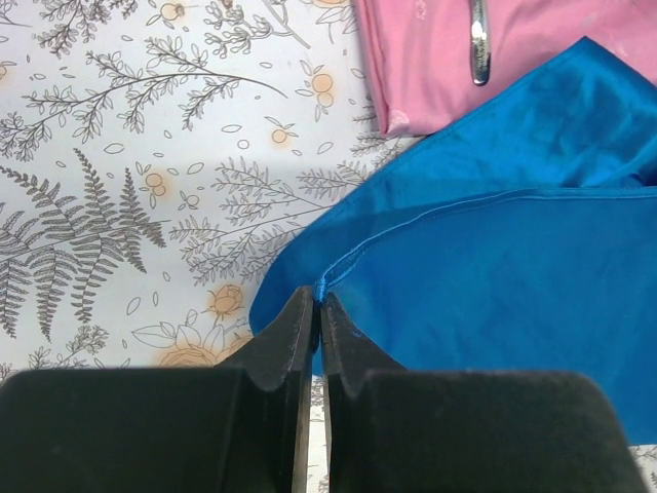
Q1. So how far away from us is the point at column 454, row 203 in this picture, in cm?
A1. 27.5 centimeters

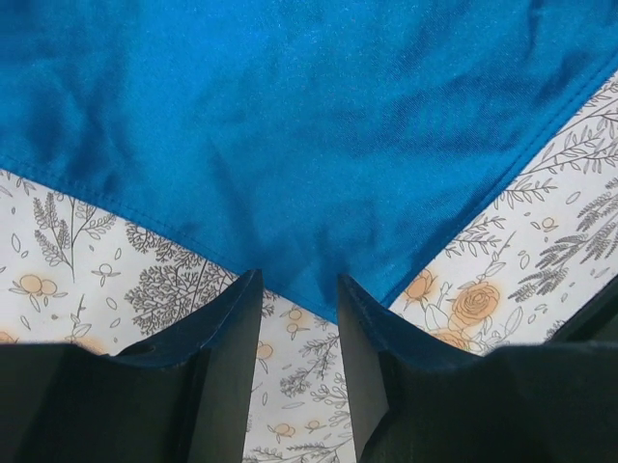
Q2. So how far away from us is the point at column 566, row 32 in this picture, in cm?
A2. 15.4 centimeters

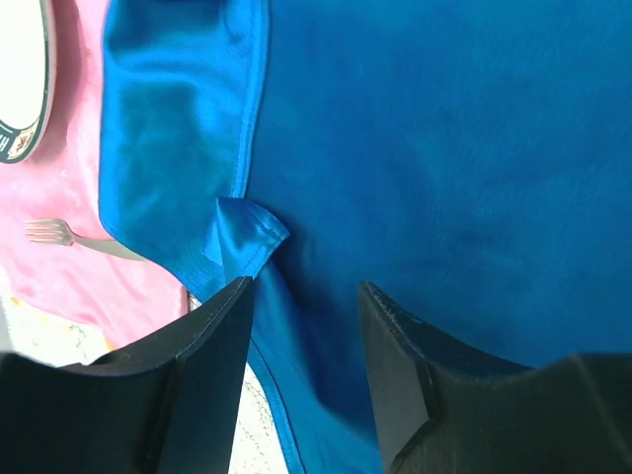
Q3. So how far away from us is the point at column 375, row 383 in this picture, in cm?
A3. 11.2 centimeters

